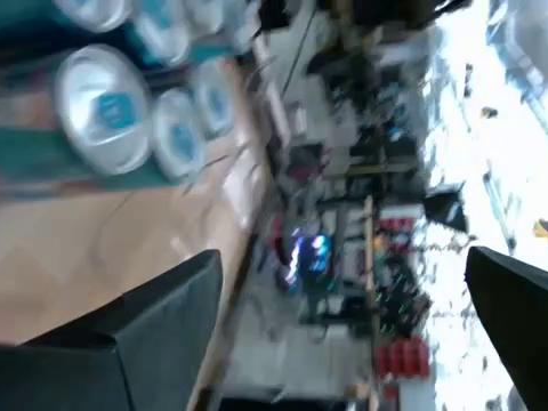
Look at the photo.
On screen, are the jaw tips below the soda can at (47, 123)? yes
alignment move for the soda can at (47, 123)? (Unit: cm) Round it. left 10 centimetres, then up 4 centimetres
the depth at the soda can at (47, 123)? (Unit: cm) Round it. roughly 13 centimetres
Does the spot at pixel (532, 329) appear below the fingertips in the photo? yes
